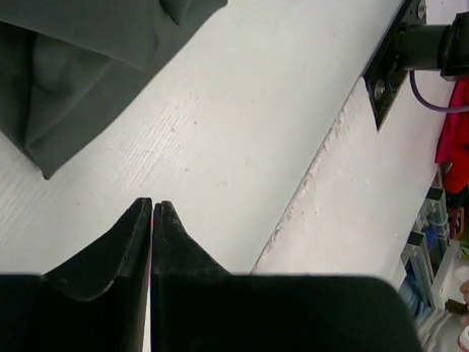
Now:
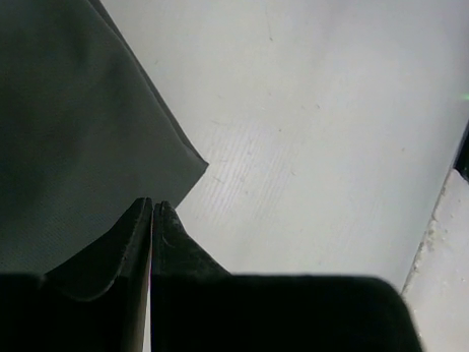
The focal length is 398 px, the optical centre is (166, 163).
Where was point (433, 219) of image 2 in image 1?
[342, 111]
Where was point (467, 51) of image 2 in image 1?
out of view
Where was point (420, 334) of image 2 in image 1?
[317, 210]
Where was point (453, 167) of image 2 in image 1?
[361, 75]
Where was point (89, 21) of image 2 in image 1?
out of view
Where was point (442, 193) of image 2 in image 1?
[351, 93]
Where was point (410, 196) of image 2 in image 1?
[330, 79]
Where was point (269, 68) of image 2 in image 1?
out of view
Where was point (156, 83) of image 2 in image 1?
out of view
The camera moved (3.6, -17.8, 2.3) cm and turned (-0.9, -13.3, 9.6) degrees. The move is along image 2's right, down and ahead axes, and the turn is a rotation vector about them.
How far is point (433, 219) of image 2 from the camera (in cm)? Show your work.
Match in image 1: (342, 111)
Lens distortion: small
Without the rotation = (342, 111) rotated by (0.9, 13.3, -9.6) degrees = (454, 55)
Disparity in y = 55 - 219 = -164 px
Pixels from centre = 55 - 163 = -108 px
Depth = (focal length · move down - pixels from centre · move ahead) / disparity = (398 · (-17.8) - (-108) · 2.3) / (-164) = (-7084.4 - (-248.4)) / (-164) = -6836 / (-164) = 41.7 cm
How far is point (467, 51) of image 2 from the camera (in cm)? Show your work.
Match in image 1: out of view, so can't triangulate
Estimated depth ≈ 40.6 cm
